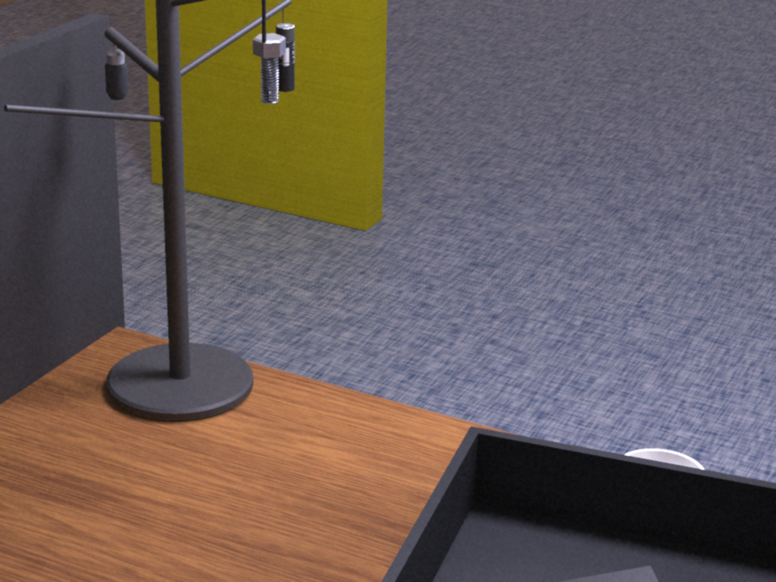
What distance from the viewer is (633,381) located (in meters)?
3.089

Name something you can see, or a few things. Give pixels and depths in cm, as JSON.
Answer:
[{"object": "bolt", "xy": [269, 64], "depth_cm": 141.2}]

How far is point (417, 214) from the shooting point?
12.476 feet

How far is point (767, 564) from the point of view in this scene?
1.397m

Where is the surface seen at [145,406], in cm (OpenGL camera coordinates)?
(-23.7, -11.3, -159.5)

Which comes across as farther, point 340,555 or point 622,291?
point 622,291

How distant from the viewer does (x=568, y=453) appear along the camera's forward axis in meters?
1.422

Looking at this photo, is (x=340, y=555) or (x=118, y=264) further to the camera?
(x=118, y=264)

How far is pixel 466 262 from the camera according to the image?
11.700 feet

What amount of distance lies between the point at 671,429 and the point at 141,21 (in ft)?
9.243

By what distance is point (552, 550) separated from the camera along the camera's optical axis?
4.623ft

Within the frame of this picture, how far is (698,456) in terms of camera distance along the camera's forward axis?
2849 mm

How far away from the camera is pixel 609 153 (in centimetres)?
420.3

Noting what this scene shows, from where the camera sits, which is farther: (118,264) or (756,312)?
(756,312)

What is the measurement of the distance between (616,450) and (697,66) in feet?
7.556

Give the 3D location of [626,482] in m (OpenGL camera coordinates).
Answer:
(0.207, -0.166, -1.416)

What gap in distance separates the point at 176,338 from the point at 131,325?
5.428 ft

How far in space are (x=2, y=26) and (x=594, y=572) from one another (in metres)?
4.101
